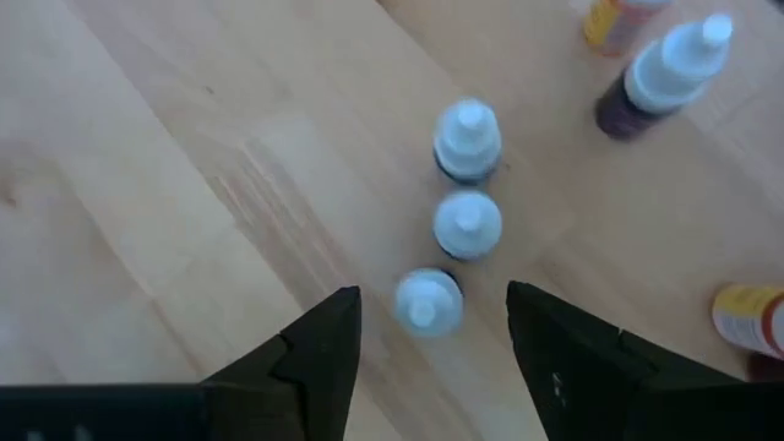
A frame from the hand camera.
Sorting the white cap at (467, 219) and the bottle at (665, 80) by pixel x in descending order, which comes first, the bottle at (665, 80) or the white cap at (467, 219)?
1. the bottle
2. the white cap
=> 1. the bottle
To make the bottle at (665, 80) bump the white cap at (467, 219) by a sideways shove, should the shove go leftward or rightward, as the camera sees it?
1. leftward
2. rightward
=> 1. leftward
